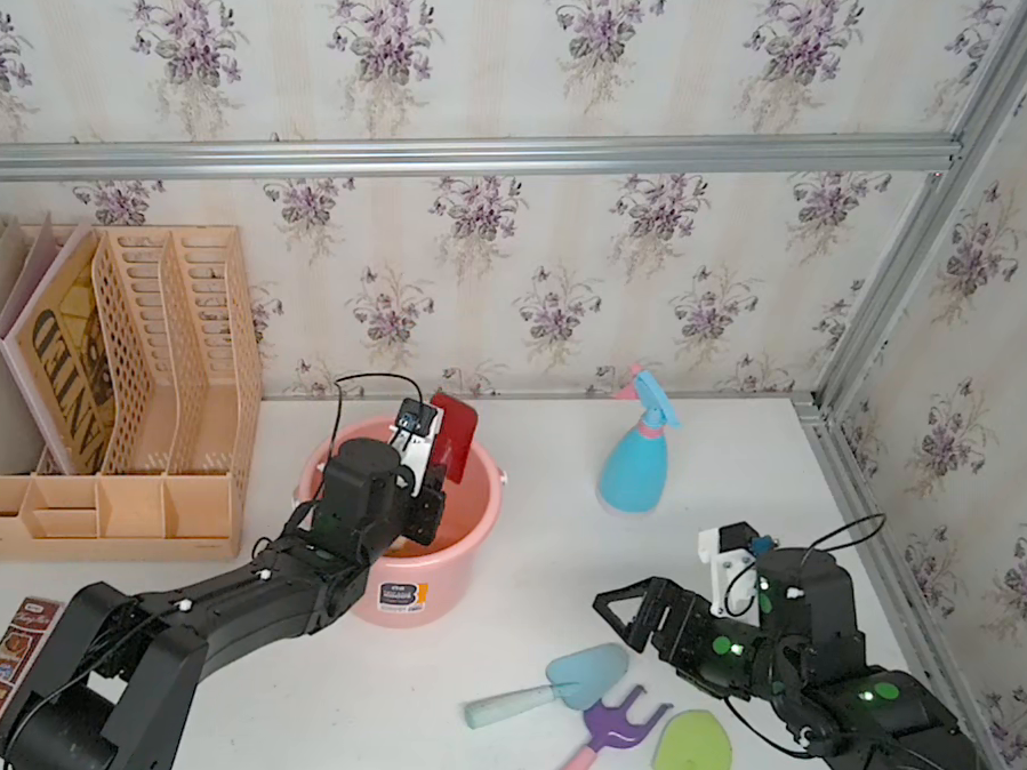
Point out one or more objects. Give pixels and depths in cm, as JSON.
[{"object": "green shovel wooden handle", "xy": [692, 750], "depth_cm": 88.9}, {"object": "blue pink spray bottle", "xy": [634, 481], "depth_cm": 110.0}, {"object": "purple rake pink handle", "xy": [604, 726], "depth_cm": 91.0}, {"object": "pink yellow magazine", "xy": [53, 333], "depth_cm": 94.3}]
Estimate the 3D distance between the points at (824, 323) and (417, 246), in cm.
59.5
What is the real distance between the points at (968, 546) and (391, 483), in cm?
76.4
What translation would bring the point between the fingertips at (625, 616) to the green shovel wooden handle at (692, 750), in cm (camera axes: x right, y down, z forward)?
9.2, 15.5, 7.8
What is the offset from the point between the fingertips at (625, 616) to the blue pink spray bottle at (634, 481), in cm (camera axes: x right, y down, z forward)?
8.8, -13.0, 28.9
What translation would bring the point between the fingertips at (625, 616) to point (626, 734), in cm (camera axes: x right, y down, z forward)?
2.2, 13.8, 7.9
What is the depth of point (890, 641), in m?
0.989
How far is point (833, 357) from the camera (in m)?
1.219
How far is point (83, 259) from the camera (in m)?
0.997
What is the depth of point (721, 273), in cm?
113.3
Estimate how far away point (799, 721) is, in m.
0.593
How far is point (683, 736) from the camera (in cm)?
90.6
